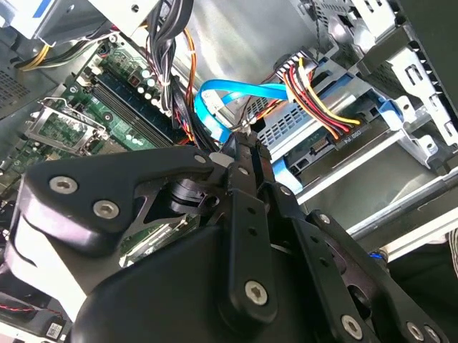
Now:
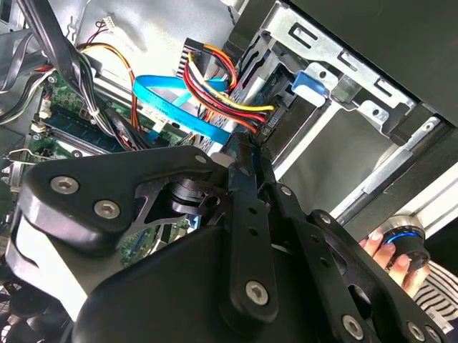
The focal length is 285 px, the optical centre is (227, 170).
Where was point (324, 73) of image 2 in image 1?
[407, 106]
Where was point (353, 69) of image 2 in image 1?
[435, 109]
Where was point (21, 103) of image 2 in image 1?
[71, 53]
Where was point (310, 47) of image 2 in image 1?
[414, 84]
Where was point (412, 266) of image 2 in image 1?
hidden
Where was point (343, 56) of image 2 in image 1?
[433, 97]
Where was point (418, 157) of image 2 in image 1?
[452, 187]
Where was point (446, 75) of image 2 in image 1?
out of view
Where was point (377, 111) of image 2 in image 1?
[430, 145]
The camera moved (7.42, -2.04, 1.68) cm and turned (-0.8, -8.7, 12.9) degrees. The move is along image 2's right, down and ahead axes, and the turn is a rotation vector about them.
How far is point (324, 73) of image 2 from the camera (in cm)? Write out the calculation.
In image 1: (407, 106)
Lens distortion: small
With the camera's turn undone = (407, 106) rotated by (0.8, 8.7, -12.9) degrees = (452, 46)
Shift in x = 452 - 324 = 128 px
Pixels from centre = 452 - 227 = 225 px
Depth = (focal length · move right - pixels from centre · move ahead) / shift = (285 · 7.42 - 225 · 1.68) / 128 = (2114.7 - 378) / 128 = 1736.7 / 128 = 13.6 cm
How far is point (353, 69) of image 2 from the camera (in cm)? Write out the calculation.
In image 1: (435, 109)
Lens distortion: small
With the camera's turn undone = (435, 109) rotated by (0.8, 8.7, -12.9) degrees = (488, 40)
Shift in x = 488 - 353 = 135 px
Pixels from centre = 488 - 227 = 261 px
Depth = (focal length · move right - pixels from centre · move ahead) / shift = (285 · 7.42 - 261 · 1.68) / 135 = (2114.7 - 438.48) / 135 = 1676.22 / 135 = 12.4 cm
